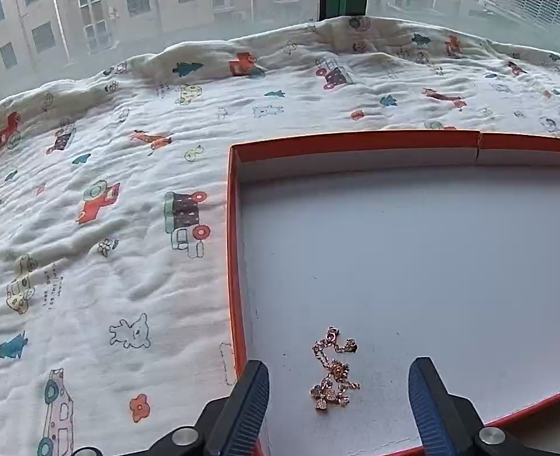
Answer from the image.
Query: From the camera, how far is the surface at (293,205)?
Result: 22.6 cm
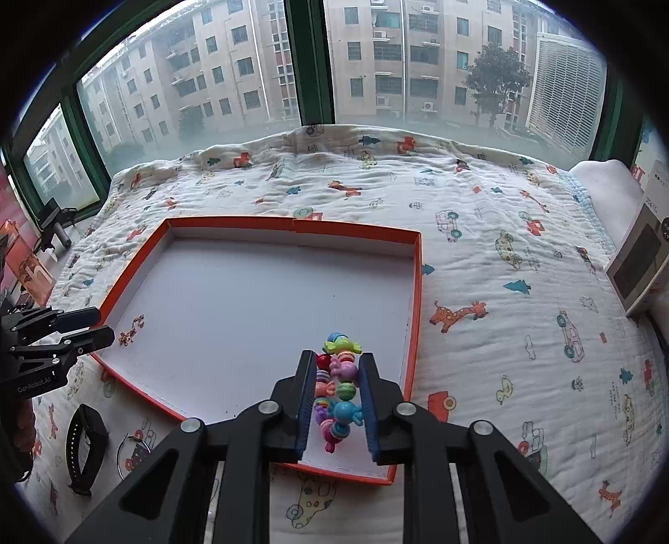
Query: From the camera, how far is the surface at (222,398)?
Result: 16.0 cm
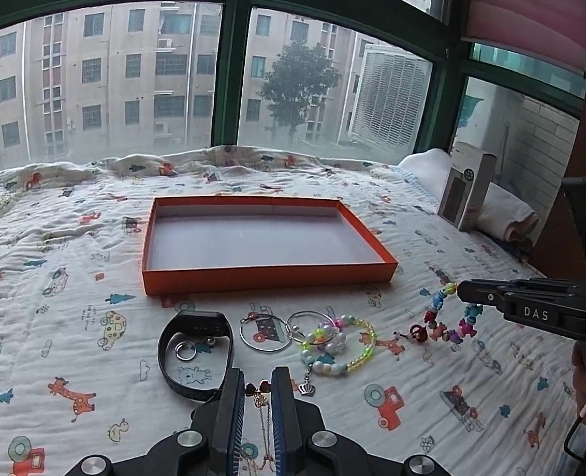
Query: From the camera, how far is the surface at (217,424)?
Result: 7.2 cm
